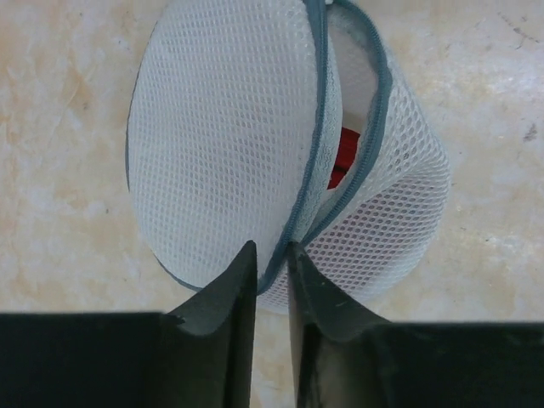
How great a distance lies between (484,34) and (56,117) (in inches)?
14.44

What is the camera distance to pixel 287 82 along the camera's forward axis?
5.62 inches

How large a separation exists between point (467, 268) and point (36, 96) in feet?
1.339

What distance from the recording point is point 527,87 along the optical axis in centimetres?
23.5

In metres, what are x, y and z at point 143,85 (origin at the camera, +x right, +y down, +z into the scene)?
(-0.074, -0.068, 0.210)

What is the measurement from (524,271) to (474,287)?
1.25 inches

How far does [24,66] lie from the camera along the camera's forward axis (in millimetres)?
364

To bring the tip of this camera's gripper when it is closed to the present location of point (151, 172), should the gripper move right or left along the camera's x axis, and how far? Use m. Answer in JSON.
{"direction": "left", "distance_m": 0.069}

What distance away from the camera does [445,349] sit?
31 mm

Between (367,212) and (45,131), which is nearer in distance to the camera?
(367,212)

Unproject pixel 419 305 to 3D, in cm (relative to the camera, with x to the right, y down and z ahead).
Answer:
(10.2, 7.0, 25.3)

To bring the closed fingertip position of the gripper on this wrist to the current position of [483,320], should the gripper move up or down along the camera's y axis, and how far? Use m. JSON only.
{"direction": "down", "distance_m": 0.058}

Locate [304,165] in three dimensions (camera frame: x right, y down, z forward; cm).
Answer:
(1.2, -1.5, 13.9)

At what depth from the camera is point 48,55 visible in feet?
1.164

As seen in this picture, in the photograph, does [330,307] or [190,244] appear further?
[190,244]

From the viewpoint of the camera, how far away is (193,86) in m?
0.184

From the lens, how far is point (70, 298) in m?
0.344

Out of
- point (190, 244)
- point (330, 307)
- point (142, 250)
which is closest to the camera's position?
point (330, 307)

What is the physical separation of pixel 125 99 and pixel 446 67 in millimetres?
263

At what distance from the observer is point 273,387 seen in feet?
0.926

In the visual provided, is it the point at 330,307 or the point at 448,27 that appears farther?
the point at 448,27

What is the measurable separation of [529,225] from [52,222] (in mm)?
395

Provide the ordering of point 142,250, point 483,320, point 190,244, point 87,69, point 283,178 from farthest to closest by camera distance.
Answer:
point 87,69 → point 142,250 → point 483,320 → point 190,244 → point 283,178

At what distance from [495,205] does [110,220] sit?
307mm

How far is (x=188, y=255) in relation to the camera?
0.198 m

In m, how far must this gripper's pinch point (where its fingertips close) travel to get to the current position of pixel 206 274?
0.057

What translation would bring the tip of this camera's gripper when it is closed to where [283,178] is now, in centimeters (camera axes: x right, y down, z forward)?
(0.4, -3.0, 0.0)
